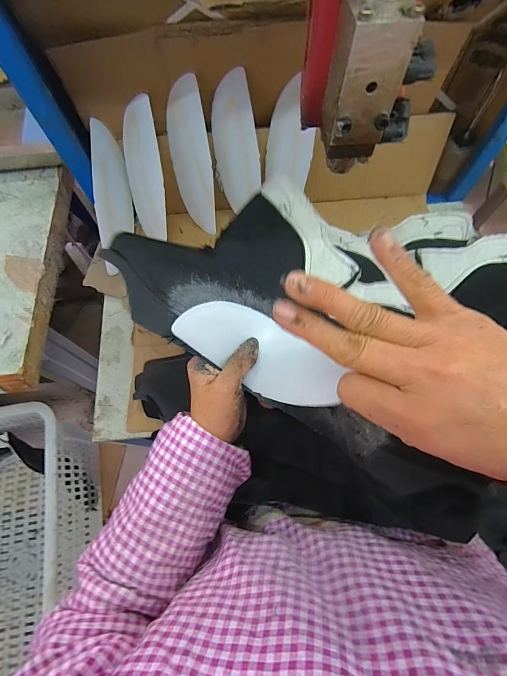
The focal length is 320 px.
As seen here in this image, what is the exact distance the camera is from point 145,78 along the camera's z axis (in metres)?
0.435

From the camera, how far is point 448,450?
0.467ft

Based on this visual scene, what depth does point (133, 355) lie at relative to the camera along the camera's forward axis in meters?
0.513

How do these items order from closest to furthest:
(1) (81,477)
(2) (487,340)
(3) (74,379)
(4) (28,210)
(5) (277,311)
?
(2) (487,340) < (5) (277,311) < (4) (28,210) < (1) (81,477) < (3) (74,379)

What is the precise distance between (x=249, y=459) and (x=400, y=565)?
0.147 meters

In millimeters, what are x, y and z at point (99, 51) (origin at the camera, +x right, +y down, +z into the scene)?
(-192, -357, 403)

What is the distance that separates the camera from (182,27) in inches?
15.35

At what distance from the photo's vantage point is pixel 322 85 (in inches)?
8.35

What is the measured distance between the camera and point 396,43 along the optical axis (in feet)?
0.542

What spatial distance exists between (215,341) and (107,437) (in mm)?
274

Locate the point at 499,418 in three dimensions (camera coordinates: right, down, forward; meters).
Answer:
(0.105, 0.034, 0.137)

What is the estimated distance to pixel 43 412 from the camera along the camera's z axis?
0.563 meters

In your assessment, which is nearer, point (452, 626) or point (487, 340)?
point (487, 340)

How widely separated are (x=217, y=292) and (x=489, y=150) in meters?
0.512

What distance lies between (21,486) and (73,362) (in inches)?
14.38

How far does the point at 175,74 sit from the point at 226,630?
593mm

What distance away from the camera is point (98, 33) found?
0.385 metres

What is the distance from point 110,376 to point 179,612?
355mm

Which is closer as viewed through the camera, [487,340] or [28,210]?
[487,340]

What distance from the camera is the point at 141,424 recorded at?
18.59 inches

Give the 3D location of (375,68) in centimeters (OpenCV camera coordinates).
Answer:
(6.6, -14.6, 17.6)

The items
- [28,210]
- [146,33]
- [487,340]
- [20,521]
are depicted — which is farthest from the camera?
[20,521]

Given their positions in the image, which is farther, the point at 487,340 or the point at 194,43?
the point at 194,43
